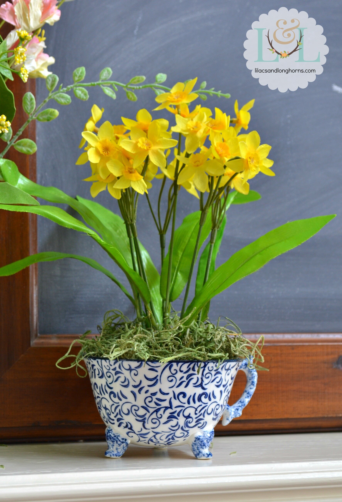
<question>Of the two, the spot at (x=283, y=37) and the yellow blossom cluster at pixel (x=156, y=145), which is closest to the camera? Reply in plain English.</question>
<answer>The nearer to the camera, of the spot at (x=283, y=37) and the yellow blossom cluster at pixel (x=156, y=145), is the yellow blossom cluster at pixel (x=156, y=145).</answer>
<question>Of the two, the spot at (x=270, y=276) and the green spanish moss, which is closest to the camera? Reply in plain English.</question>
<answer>The nearer to the camera, of the spot at (x=270, y=276) and the green spanish moss, is the green spanish moss.</answer>
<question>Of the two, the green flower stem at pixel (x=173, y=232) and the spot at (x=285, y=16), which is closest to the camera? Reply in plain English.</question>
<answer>The nearer to the camera, of the green flower stem at pixel (x=173, y=232) and the spot at (x=285, y=16), is the green flower stem at pixel (x=173, y=232).</answer>
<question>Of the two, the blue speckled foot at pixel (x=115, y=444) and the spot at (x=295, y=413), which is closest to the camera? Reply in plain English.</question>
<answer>The nearer to the camera, of the blue speckled foot at pixel (x=115, y=444) and the spot at (x=295, y=413), is the blue speckled foot at pixel (x=115, y=444).</answer>
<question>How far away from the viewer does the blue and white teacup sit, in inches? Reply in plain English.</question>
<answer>The distance between the lens and the blue and white teacup is 16.5 inches.</answer>
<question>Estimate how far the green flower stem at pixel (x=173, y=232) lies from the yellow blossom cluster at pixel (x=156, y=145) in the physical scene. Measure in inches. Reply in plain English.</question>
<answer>Between the yellow blossom cluster at pixel (x=156, y=145) and the green flower stem at pixel (x=173, y=232), the distance is 2.6 inches.</answer>
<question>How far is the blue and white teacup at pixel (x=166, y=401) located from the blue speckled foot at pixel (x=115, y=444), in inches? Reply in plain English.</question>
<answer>The blue and white teacup at pixel (x=166, y=401) and the blue speckled foot at pixel (x=115, y=444) are 2.2 inches apart.</answer>
